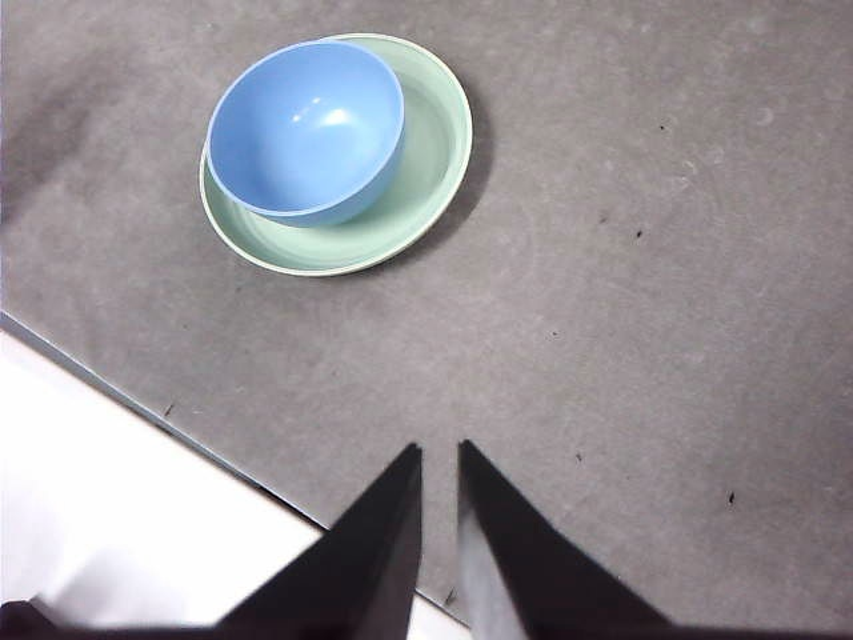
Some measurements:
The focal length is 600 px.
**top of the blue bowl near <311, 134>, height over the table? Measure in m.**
Its top is 0.060 m up.

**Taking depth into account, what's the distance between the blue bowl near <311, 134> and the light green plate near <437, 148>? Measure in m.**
0.095 m

